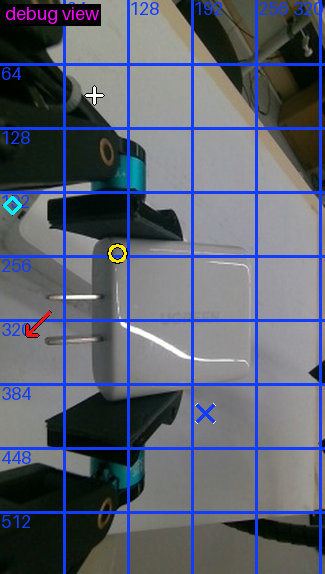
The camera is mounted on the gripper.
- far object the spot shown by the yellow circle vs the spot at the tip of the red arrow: the spot at the tip of the red arrow
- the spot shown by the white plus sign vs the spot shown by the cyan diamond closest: the spot shown by the cyan diamond
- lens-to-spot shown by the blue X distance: 288 mm
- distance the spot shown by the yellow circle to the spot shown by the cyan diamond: 153 mm
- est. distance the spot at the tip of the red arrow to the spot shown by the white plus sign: 211 mm
